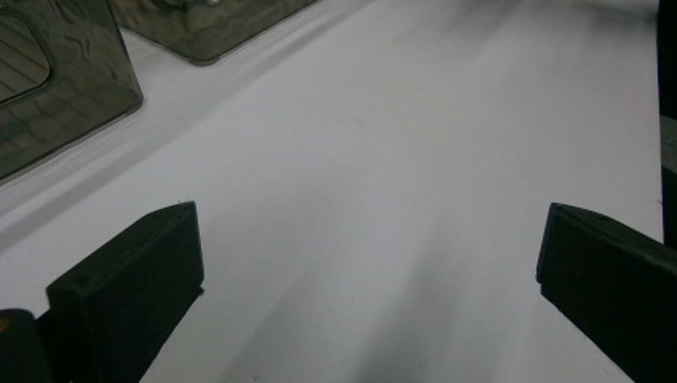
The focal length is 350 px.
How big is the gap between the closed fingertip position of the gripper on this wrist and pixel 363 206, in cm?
5.1

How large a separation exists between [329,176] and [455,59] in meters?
0.15

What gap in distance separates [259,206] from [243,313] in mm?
48

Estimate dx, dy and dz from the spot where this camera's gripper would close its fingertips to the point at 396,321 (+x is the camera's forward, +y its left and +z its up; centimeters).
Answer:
(1.9, -1.3, -4.2)

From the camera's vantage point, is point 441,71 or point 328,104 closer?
point 328,104

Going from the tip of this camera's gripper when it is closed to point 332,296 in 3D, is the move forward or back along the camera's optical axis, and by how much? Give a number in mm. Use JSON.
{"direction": "forward", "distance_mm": 22}

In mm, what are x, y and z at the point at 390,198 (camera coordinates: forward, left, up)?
(169, -25, -3)

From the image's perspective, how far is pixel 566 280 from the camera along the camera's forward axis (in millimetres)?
74

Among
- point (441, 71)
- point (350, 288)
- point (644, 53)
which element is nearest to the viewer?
point (350, 288)

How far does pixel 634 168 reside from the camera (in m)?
0.20

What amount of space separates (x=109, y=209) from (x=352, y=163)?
0.369ft

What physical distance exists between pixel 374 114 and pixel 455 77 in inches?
3.07

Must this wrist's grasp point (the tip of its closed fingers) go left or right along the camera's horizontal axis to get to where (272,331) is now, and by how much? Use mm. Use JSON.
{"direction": "left", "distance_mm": 34}

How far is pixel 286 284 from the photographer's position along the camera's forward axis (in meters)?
0.14

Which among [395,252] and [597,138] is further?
[597,138]

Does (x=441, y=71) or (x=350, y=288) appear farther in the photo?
(x=441, y=71)

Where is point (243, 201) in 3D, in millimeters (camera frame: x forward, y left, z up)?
(158, 43, -5)

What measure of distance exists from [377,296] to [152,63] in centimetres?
19.2

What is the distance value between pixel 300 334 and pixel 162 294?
66 mm

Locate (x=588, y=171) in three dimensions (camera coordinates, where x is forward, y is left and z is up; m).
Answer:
(0.197, -0.143, 0.012)

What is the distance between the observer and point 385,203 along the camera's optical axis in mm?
167

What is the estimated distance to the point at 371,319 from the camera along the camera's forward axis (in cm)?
13.2

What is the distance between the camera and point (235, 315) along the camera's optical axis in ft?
0.42

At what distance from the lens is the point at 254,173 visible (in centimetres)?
16.9

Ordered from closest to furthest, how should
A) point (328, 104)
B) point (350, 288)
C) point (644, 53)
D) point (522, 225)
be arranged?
point (350, 288), point (522, 225), point (328, 104), point (644, 53)

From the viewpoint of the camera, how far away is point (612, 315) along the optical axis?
6.5 centimetres

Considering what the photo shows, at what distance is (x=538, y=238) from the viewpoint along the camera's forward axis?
0.16 m
